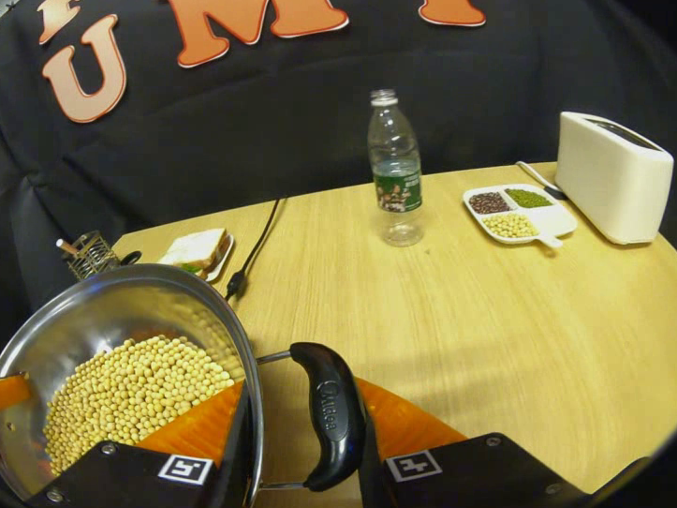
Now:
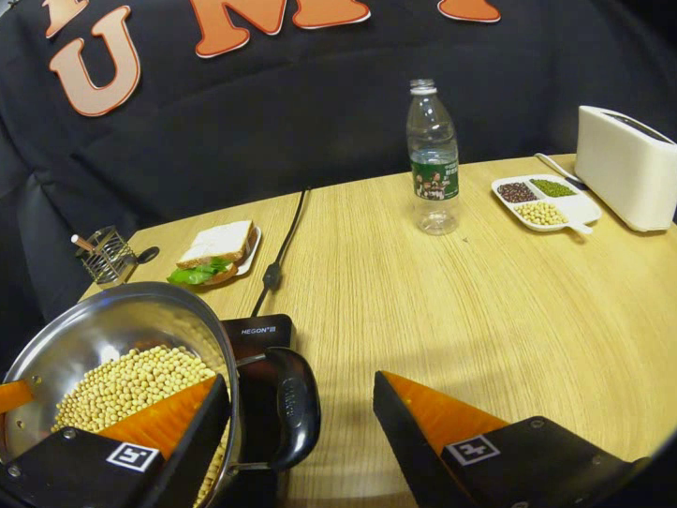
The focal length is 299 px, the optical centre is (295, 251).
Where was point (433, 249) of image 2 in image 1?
[394, 261]
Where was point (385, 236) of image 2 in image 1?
[349, 246]
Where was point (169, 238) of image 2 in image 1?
[150, 243]
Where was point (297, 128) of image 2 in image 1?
[274, 137]
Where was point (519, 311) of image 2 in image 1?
[473, 327]
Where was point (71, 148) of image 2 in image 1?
[62, 152]
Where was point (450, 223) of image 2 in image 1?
[415, 234]
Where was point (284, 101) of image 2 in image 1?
[262, 110]
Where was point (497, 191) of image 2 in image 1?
[468, 202]
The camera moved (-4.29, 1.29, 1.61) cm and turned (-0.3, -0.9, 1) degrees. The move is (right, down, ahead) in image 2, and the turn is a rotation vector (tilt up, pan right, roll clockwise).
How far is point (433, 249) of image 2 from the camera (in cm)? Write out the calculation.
Same point in image 1: (394, 261)
Lens distortion: too large to triangulate
Estimated depth ≈ 35.7 cm
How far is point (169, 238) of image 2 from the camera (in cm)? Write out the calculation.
Same point in image 1: (150, 243)
Lens distortion: too large to triangulate
Estimated depth ≈ 58.9 cm
